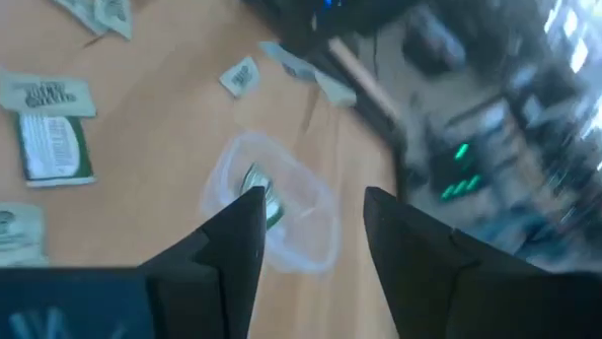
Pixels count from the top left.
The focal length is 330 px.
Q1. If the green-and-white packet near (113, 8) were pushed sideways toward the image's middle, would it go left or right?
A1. right

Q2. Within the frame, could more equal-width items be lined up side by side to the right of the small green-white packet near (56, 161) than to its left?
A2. yes

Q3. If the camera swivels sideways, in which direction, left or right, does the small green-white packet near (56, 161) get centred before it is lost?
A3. left

